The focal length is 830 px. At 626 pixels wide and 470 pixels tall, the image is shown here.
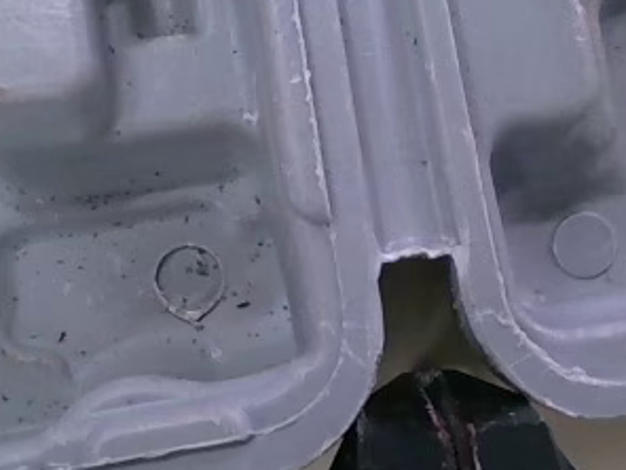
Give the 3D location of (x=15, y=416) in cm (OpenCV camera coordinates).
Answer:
(-3.5, 2.2, 9.9)

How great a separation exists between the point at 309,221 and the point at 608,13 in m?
0.052

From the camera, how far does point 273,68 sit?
0.085 m

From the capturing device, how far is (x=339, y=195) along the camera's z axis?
8.2 centimetres

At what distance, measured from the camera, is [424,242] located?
0.082 m

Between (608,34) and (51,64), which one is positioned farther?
(608,34)

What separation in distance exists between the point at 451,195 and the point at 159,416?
1.42 inches

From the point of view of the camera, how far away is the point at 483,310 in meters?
0.080

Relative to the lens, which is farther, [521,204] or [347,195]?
[521,204]

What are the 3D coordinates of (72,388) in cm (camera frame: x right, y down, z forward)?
(-2.9, 1.8, 9.9)

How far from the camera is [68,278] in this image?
0.100 meters

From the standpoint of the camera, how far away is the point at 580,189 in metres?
0.105

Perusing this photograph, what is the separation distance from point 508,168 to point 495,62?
0.013m

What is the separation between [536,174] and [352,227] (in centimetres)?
2.9

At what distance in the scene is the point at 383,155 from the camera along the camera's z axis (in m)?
0.085

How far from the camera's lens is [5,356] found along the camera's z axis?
0.100 meters

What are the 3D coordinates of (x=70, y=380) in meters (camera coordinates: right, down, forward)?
(-0.029, 0.017, 0.099)

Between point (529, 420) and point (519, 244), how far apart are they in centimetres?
3.1

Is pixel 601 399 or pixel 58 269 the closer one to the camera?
pixel 601 399

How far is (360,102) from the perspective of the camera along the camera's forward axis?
8.5 centimetres
